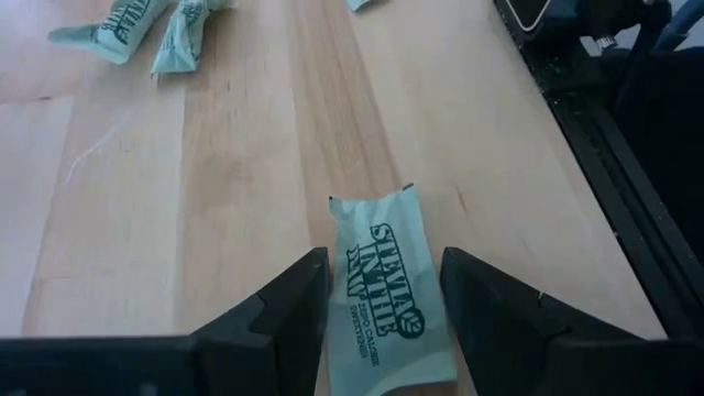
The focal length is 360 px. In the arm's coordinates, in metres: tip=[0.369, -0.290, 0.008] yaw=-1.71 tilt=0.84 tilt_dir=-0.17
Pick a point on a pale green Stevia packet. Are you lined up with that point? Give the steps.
Pale green Stevia packet: at (378, 292)
Where the gripper would land if lowered vertically: (388, 263)
Gap right in the picture ≈ -0.003 m
Gap up in the picture ≈ -0.012 m
Picture right, in the arm's axes = (cos(yaw), sin(yaw)) = (cos(-1.71), sin(-1.71)) = (-0.139, -0.990)
Picture up, in the arm's axes = (-sin(yaw), cos(yaw)) = (0.990, -0.139)
Move = gap right · picture right + gap up · picture up = -0.003 · (-0.139, -0.990) + (-0.012) · (0.990, -0.139) = (-0.011, 0.005) m
Target = tip + move = (0.369, -0.290) + (-0.011, 0.005) = (0.358, -0.285) m
Length of the move = √((-0.011)² + 0.005²) = 0.012 m
Lined up (within 0.02 m)? 0.012 < 0.02, so yes
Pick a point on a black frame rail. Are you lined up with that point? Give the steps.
Black frame rail: at (616, 165)
Where the gripper would land if lowered vertically: (388, 263)
Gap right in the picture ≈ 0.074 m
Gap up in the picture ≈ 0.029 m
Picture right, in the arm's axes = (cos(yaw), sin(yaw)) = (cos(-1.71), sin(-1.71)) = (-0.139, -0.990)
Picture up, in the arm's axes = (-sin(yaw), cos(yaw)) = (0.990, -0.139)
Move = gap right · picture right + gap up · picture up = 0.074 · (-0.139, -0.990) + 0.029 · (0.990, -0.139) = (0.018, -0.077) m
Target = tip + move = (0.369, -0.290) + (0.018, -0.077) = (0.387, -0.367) m
Length of the move = √(0.018² + (-0.077)²) = 0.079 m
Lined up (within 0.02 m)? 0.079 ≥ 0.02, so no
